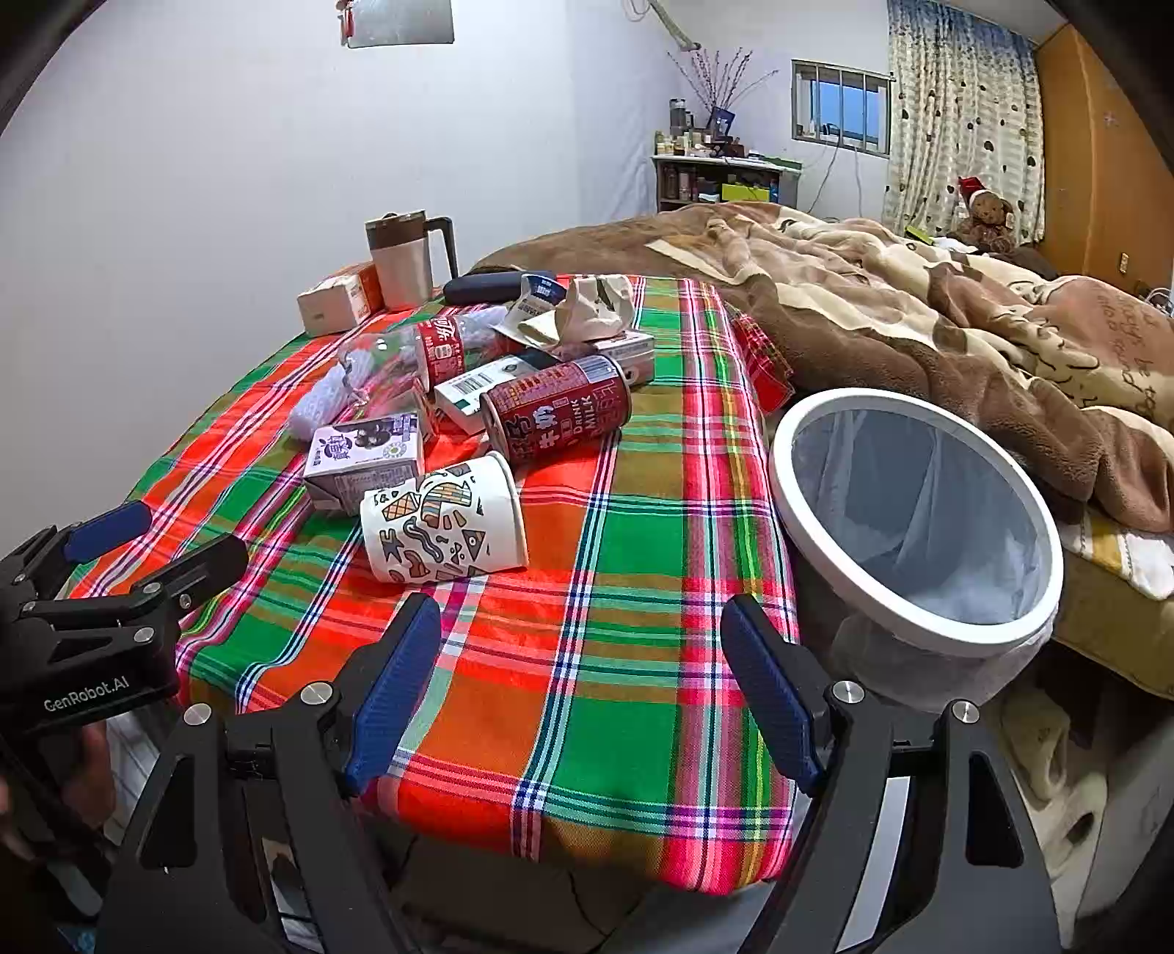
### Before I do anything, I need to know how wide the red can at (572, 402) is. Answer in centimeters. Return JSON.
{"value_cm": 4.9}

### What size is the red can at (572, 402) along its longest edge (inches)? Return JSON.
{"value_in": 3.6}

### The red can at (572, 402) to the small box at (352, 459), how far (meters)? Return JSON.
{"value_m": 0.134}

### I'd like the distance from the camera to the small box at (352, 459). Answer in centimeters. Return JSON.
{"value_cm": 23.9}

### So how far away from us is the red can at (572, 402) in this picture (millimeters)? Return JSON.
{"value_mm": 264}

